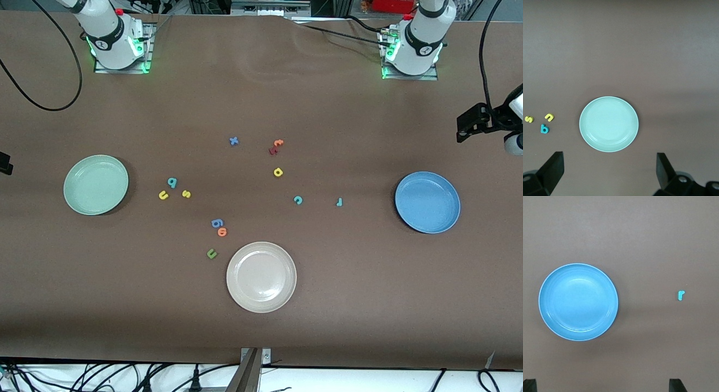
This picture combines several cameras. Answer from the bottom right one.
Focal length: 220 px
In this picture, how far from the camera is the blue plate at <578, 302> in inches?
22.7 inches
In this image, is the blue plate at <578, 302> narrower than 14 inches? Yes or no?
yes
